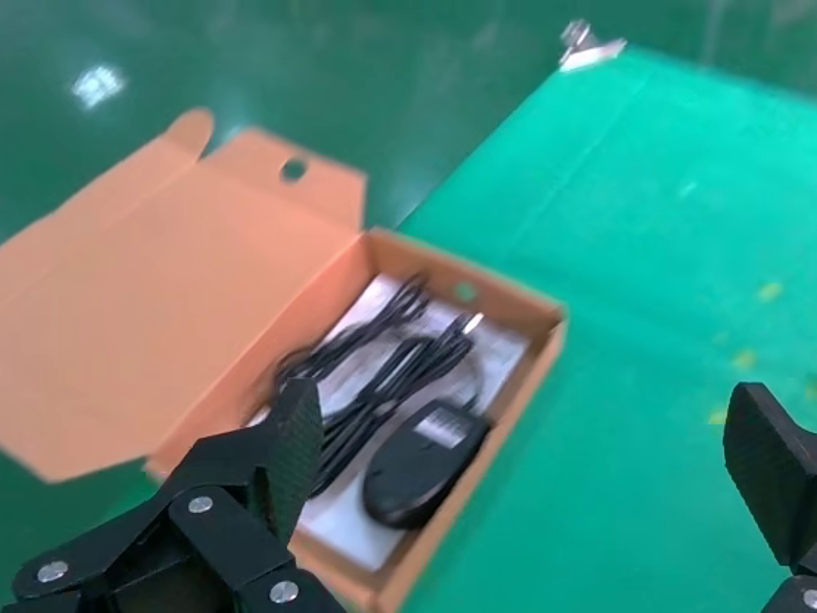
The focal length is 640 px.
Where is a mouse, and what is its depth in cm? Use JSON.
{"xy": [424, 460], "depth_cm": 39.5}
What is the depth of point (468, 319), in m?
0.471
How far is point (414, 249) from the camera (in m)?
0.460
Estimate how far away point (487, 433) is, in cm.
41.0
